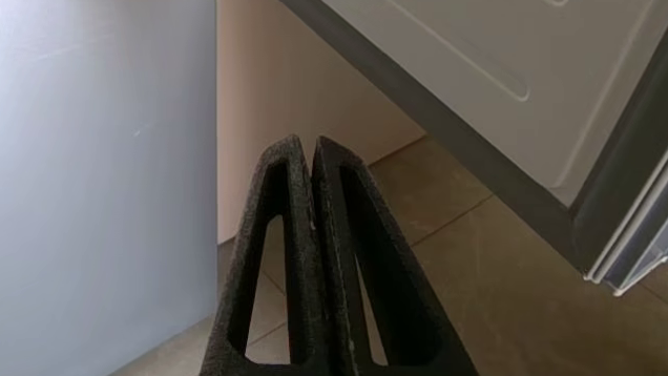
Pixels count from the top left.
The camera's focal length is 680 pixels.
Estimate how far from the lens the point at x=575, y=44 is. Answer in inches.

12.9 in

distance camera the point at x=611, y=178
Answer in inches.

13.3 in

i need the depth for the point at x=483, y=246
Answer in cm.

141.9 cm

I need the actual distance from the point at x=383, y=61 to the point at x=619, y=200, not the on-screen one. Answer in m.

0.173 m

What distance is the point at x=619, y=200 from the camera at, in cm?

34.0 cm

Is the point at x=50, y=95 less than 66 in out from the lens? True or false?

true

